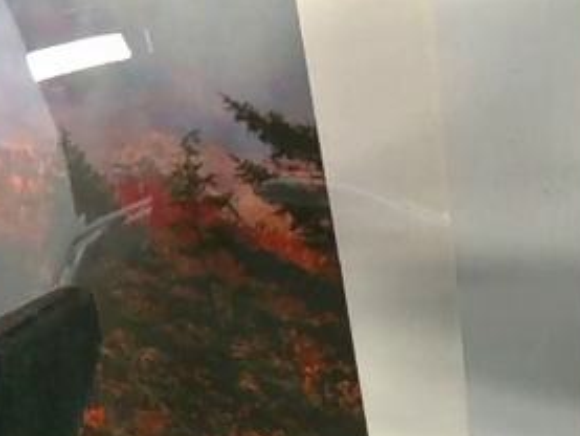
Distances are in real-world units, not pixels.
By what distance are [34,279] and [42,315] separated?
0.05 metres

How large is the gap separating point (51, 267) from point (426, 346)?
75mm

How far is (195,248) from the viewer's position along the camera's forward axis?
0.17 m

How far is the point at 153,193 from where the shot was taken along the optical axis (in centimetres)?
16.2

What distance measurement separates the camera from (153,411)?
19.4cm

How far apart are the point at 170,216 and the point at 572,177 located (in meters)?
0.07

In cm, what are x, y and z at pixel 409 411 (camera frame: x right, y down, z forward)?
(2.2, 3.6, 16.7)

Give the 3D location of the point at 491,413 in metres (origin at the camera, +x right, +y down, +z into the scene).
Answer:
(0.036, 0.034, 0.157)

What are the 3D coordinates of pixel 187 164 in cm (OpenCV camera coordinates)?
(-1.7, -0.9, 15.6)

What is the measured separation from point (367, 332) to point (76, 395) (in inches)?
1.94

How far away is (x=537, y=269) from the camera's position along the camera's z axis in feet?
0.45

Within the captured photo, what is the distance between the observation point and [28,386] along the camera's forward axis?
127mm

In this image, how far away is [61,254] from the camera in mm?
178

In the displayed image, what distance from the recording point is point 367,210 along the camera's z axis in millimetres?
146

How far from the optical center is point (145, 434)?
0.652ft

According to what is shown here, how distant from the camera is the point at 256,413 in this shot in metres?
0.18
